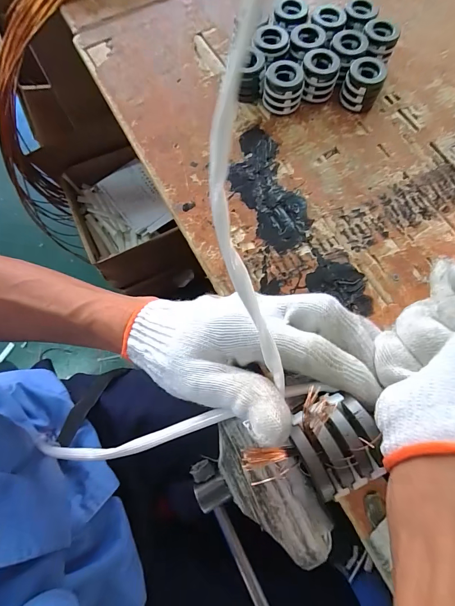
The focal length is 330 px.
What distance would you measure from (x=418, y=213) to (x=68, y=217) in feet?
3.320

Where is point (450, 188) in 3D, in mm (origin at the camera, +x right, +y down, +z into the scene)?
(284, -146, 419)

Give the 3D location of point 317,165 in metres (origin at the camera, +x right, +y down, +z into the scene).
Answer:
(0.115, -0.178, 0.424)

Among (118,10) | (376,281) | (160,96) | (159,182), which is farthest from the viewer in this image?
(118,10)

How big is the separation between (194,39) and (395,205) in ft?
1.295

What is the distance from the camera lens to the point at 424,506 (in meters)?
0.130

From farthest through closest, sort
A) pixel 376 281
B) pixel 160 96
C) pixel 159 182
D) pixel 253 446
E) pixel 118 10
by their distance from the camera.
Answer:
pixel 118 10 → pixel 160 96 → pixel 159 182 → pixel 376 281 → pixel 253 446

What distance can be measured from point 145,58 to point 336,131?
306mm

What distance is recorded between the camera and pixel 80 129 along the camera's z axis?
0.871m

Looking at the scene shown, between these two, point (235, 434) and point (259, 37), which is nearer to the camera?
point (235, 434)

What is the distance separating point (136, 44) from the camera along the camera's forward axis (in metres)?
0.502

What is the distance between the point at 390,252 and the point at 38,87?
885 mm

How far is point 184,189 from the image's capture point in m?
0.414

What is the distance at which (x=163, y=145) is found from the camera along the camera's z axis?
43.7 centimetres

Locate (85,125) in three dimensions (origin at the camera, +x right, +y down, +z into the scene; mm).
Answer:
(-373, -466, 865)

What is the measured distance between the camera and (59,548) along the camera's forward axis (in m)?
0.294

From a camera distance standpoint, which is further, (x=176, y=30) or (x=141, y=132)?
(x=176, y=30)

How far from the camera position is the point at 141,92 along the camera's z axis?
0.472 m

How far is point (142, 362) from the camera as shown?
234 mm

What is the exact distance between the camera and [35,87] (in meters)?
0.789

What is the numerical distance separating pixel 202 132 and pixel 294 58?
0.158 meters

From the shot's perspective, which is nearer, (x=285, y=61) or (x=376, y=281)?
(x=376, y=281)

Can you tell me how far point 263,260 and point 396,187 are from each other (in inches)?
7.82
